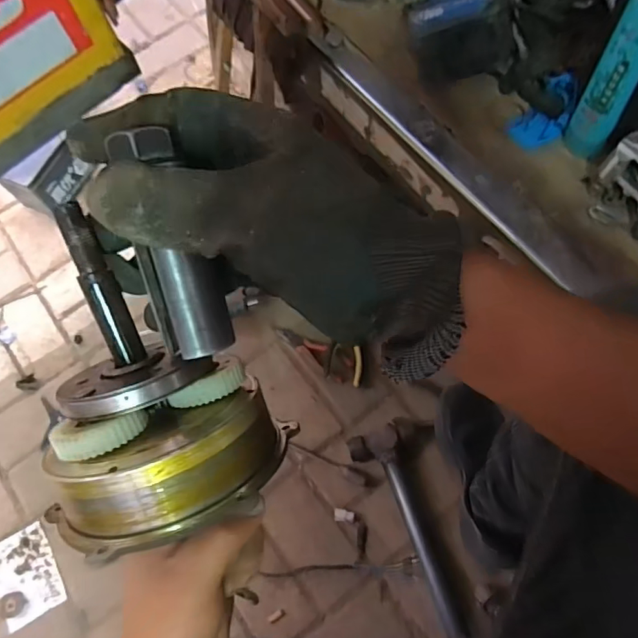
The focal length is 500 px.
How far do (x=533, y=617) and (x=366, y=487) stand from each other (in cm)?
40.1

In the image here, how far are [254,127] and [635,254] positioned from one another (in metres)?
0.491

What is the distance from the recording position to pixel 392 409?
31.25 inches

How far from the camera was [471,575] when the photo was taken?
0.673m

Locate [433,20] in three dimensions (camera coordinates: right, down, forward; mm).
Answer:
(132, -332, 593)

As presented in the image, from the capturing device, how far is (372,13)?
0.720m

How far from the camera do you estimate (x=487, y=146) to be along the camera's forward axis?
2.002 feet

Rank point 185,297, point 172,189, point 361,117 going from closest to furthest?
point 172,189 → point 185,297 → point 361,117

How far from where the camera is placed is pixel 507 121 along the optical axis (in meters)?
0.622

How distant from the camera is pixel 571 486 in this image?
0.341 metres

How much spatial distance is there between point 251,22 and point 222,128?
0.620 metres

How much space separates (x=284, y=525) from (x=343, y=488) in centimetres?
10.7

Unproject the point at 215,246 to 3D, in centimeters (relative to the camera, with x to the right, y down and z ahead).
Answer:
(-3.6, -2.4, 17.9)

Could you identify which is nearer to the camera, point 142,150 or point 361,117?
point 142,150

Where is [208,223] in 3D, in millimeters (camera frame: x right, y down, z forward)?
(-37, -31, 177)

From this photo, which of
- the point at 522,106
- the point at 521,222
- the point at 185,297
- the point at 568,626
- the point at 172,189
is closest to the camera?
the point at 172,189

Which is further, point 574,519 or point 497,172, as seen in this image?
point 497,172

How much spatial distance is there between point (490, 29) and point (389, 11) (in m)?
0.190

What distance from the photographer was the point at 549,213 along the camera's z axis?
1.830 ft

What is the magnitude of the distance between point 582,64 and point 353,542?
2.279 ft

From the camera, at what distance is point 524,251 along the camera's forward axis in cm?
56.2

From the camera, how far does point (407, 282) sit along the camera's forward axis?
18.8 cm

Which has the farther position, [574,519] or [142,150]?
[574,519]
